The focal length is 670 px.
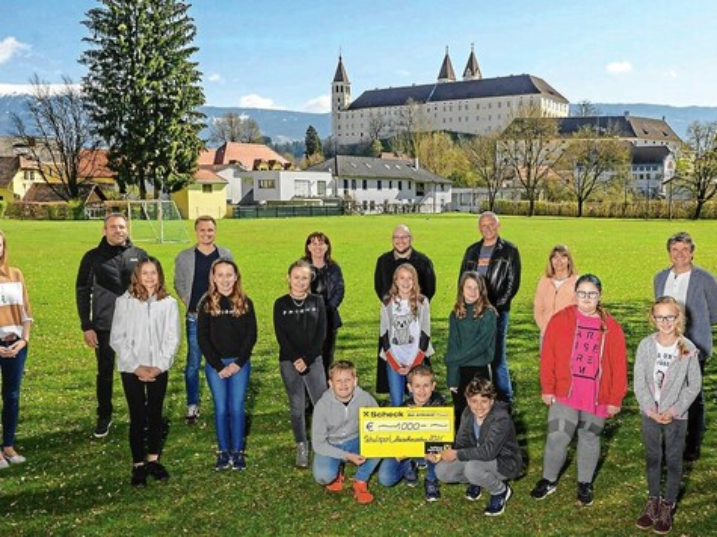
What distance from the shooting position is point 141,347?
17.8 feet

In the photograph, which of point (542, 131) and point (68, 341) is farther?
point (542, 131)

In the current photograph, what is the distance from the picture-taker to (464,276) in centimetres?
590

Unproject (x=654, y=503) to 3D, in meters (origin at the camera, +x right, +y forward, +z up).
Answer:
(2.10, 4.65, -1.67)

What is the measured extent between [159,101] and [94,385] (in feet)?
148

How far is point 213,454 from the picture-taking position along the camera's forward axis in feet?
20.5

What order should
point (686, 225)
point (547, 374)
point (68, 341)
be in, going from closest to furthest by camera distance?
1. point (547, 374)
2. point (68, 341)
3. point (686, 225)

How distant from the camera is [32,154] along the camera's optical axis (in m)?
71.0

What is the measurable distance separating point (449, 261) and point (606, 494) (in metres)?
17.6

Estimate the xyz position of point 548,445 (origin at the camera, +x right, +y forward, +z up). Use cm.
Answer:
(148, 516, -138)

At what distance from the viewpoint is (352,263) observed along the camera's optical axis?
2205cm

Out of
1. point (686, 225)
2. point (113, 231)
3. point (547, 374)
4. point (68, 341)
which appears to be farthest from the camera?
point (686, 225)

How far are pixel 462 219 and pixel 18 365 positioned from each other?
180 feet

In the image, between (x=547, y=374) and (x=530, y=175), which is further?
(x=530, y=175)

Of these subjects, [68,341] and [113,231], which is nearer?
[113,231]

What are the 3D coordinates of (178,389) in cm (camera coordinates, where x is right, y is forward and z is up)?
(-220, 844, -149)

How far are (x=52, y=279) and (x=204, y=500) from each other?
49.7 ft

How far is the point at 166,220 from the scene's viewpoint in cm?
4066

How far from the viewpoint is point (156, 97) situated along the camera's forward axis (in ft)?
164

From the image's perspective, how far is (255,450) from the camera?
6327 mm

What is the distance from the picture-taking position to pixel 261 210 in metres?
64.2

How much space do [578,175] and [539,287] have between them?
74.2 metres

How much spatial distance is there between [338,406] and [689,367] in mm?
2619
